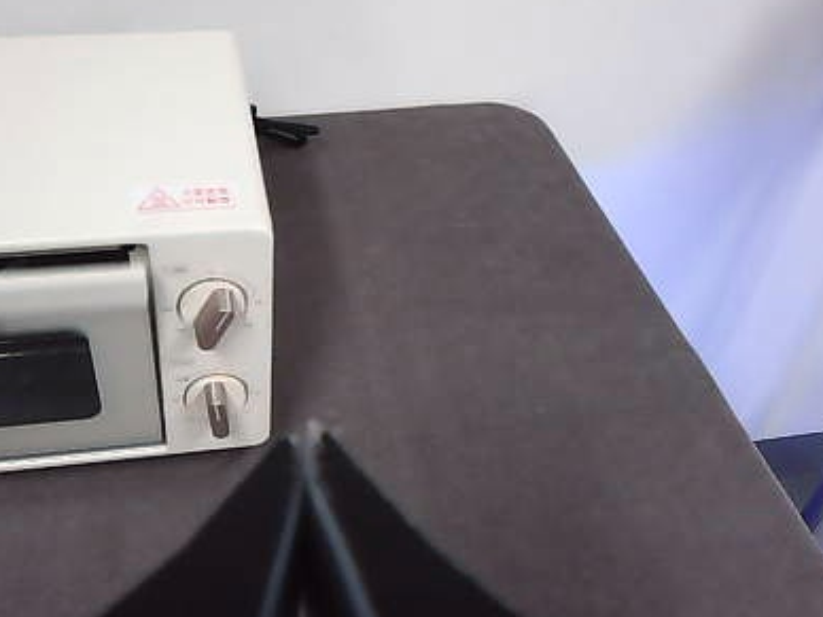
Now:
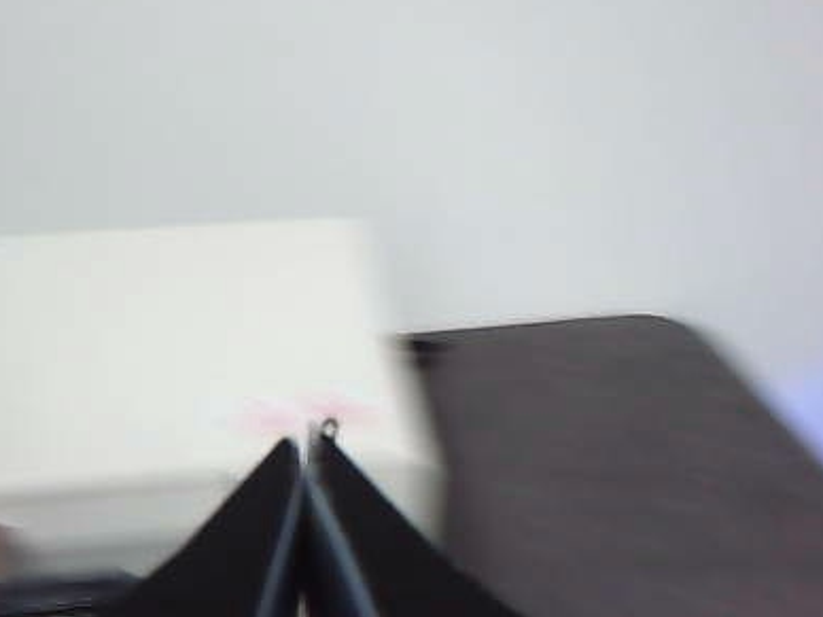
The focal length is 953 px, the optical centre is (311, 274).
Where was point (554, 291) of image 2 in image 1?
[419, 82]
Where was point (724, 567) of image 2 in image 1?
[512, 309]
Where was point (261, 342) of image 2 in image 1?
[153, 142]
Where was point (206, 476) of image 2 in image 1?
[110, 242]
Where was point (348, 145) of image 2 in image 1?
out of view
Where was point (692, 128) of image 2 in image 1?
out of view
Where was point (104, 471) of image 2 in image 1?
[37, 238]
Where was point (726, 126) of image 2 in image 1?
out of view
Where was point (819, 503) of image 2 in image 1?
[595, 263]
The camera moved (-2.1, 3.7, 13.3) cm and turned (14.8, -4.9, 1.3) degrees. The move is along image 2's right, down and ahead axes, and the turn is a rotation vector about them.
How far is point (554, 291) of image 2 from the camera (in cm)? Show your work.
Same point in image 1: (419, 82)
Lens distortion: small
With the camera's turn undone = (419, 82) rotated by (-14.8, 4.9, -1.3) degrees = (499, 327)
Shift in x = 499 − 554 = -55 px
Pixels from centre = 499 − 311 = 188 px
Depth = (focal length × move right − pixels from centre × move ahead) / shift = (953 × (-2.1) − 188 × 13.3) / (-55) = (-2001.3 − 2500.4) / (-55) = -4501.7 / (-55) = 81.8 cm
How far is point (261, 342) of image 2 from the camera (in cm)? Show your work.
Same point in image 1: (153, 142)
Lens distortion: small
With the camera's turn undone = (153, 142) rotated by (-14.8, 4.9, -1.3) degrees = (236, 392)
Shift in y = 392 − 342 = 50 px
Pixels from centre = 392 − 274 = 118 px
Depth = (focal length × move down − pixels from centre × move ahead) / shift = (953 × 3.7 − 118 × 13.3) / 50 = (3526.1 − 1569.4) / 50 = 1956.7 / 50 = 39.1 cm
